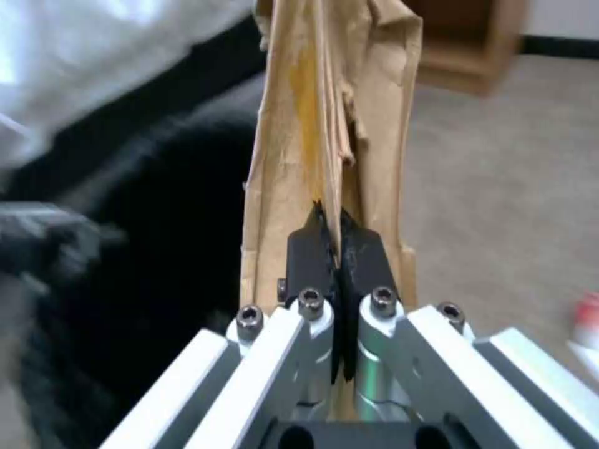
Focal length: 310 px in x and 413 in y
**How far away from the viewer does the scrap at column 331, row 125 sit (cm)? Digits only.**
13.2

**How far away from the viewer does the point at column 370, row 62 sit (cm)? Digits only.**
14.6

**How far away from the viewer does the point at column 395, row 113 sit (cm)? Digits only.**
14.5

**How far away from the viewer does the point at column 239, row 83 sit (cm)? Digits only.**
79.8

